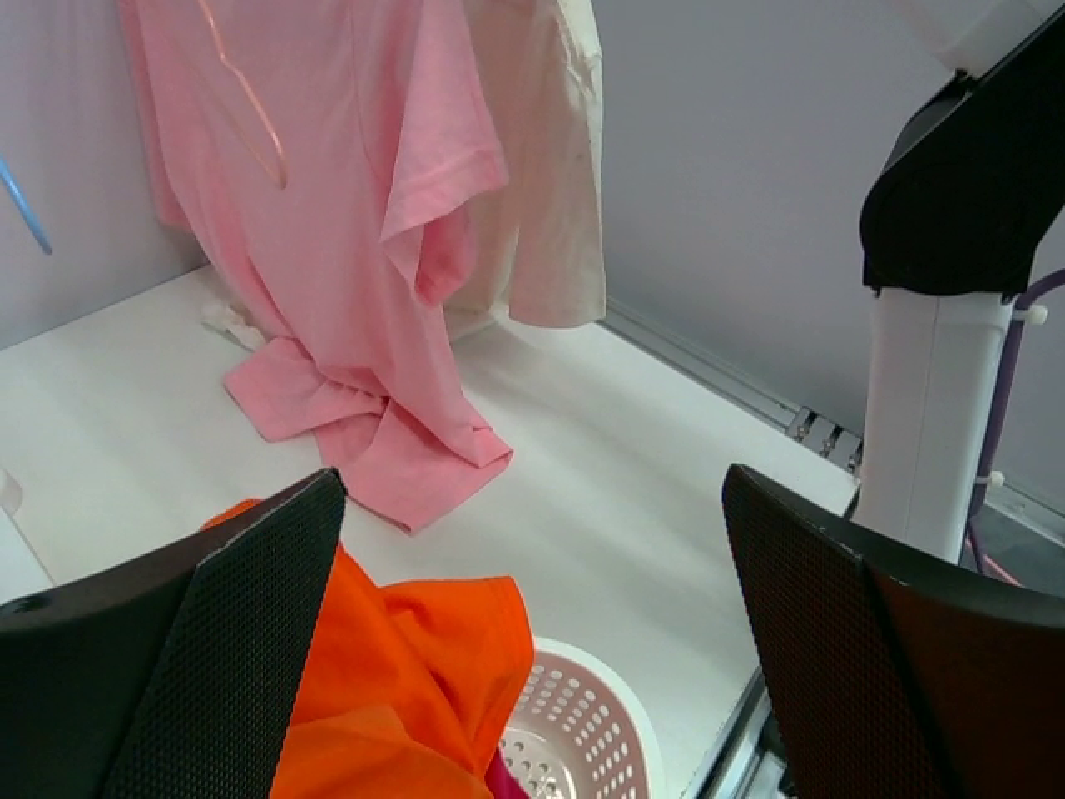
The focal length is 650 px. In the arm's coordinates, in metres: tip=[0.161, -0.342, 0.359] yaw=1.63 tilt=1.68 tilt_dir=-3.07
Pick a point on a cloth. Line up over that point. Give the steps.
Cloth: at (345, 262)
Where the gripper would land: below the picture
Offset right in the picture ≈ -0.134 m
Offset up in the picture ≈ 0.380 m
Picture right, in the arm's axes = (cos(yaw), sin(yaw)) = (cos(1.63), sin(1.63)) = (-0.059, 0.998)
Picture up, in the arm's axes = (-sin(yaw), cos(yaw)) = (-0.998, -0.059)
Move = offset right * picture right + offset up * picture up = -0.134 * (-0.059, 0.998) + 0.380 * (-0.998, -0.059) = (-0.371, -0.156) m
Target = tip + move = (0.161, -0.342) + (-0.371, -0.156) = (-0.210, -0.498) m
Length of the move = sqrt((-0.371)^2 + (-0.156)^2) = 0.402 m
Lined up before moving (within 0.02 m)? 0.402 >= 0.02, so no
